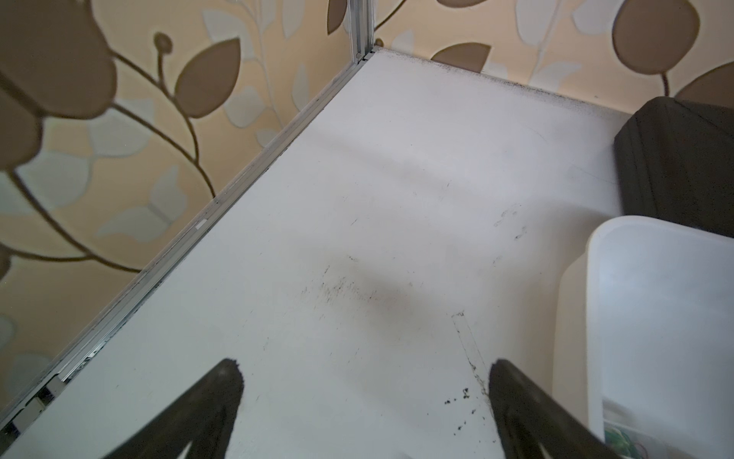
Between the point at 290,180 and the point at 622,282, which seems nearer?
the point at 622,282

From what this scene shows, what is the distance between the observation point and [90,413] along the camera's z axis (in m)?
0.216

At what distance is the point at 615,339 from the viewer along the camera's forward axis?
225 millimetres

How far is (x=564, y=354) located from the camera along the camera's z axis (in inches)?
7.82

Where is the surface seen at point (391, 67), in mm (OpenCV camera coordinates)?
(45, -270, 459)

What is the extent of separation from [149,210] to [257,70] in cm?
22.0

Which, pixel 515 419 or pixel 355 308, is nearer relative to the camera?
pixel 515 419

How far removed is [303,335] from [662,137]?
0.410 meters

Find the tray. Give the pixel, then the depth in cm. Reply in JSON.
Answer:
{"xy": [596, 246], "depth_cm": 19.9}

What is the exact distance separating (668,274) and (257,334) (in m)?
0.375

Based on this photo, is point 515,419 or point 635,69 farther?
point 635,69

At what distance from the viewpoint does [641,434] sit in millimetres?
191

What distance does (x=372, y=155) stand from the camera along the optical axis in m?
0.354

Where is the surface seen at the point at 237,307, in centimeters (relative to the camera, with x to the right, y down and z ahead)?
(-12.9, 7.4, 25.6)

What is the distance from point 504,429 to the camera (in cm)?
8.4

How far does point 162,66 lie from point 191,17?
5.8 centimetres

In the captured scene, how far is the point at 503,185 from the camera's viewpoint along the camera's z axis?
31.9 centimetres

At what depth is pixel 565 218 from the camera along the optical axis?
11.49 inches
